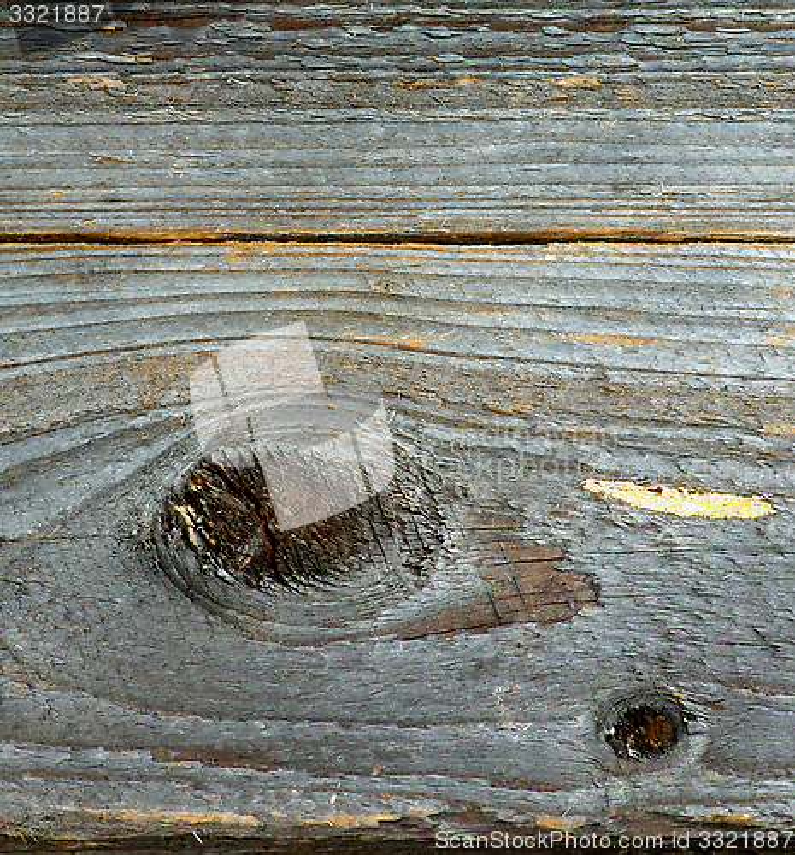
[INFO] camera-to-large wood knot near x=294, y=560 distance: 20.1 centimetres.
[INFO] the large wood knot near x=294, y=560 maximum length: 4.9 centimetres.
